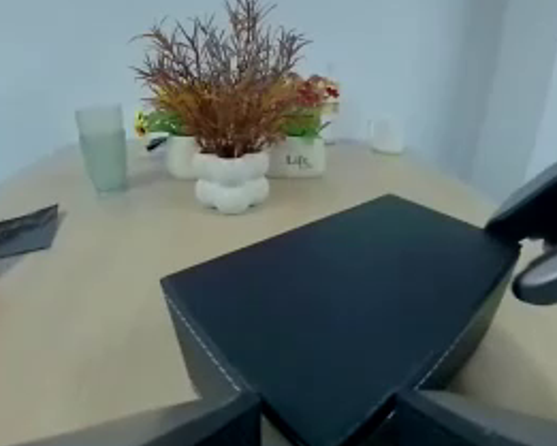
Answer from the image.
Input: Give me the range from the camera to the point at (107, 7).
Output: Roughly 0.771 m from the viewpoint.
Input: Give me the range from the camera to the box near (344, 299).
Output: Roughly 0.129 m from the viewpoint.
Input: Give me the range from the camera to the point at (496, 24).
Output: Roughly 0.834 m from the viewpoint.
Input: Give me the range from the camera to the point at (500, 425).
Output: Roughly 0.053 m from the viewpoint.
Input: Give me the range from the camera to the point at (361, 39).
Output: Roughly 0.860 m from the viewpoint.
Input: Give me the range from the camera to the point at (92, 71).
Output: Roughly 0.835 m from the viewpoint.
